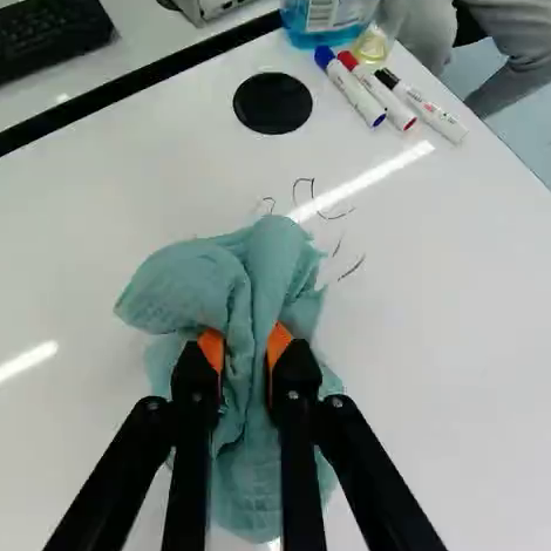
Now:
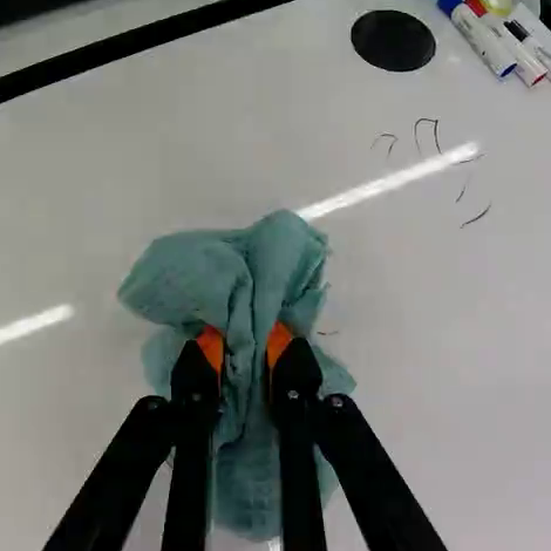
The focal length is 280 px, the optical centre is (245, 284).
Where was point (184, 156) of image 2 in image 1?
[78, 241]
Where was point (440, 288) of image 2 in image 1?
[320, 343]
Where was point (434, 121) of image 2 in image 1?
[310, 180]
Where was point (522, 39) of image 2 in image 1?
[392, 86]
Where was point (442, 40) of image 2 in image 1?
[319, 97]
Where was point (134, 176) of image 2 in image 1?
[31, 266]
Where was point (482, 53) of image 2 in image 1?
[355, 106]
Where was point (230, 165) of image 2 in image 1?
[122, 245]
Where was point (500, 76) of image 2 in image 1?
[372, 127]
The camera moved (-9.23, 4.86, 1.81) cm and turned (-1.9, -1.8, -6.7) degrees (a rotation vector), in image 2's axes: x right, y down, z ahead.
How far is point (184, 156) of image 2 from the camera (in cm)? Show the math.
In image 1: (78, 241)
Lens distortion: small
Without the rotation = (78, 241) rotated by (1.9, 1.8, 6.7) degrees = (95, 214)
Disparity in x = 95 − 184 = -89 px
Pixels from centre = 95 − 245 = -150 px
Depth = (focal length × move right − pixels from centre × move ahead) / disparity = (280 × (-9.23) − (-150) × 1.81) / (-89) = (-2584.4 − (-271.5)) / (-89) = -2312.9 / (-89) = 26.0 cm
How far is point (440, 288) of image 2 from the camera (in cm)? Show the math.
In image 1: (320, 343)
Lens distortion: small
Without the rotation = (320, 343) rotated by (1.9, 1.8, 6.7) degrees = (322, 343)
Disparity in x = 322 − 440 = -118 px
Pixels from centre = 322 − 245 = 77 px
Depth = (focal length × move right − pixels from centre × move ahead) / disparity = (280 × (-9.23) − 77 × 1.81) / (-118) = (-2584.4 − 139.37) / (-118) = -2723.77 / (-118) = 23.1 cm
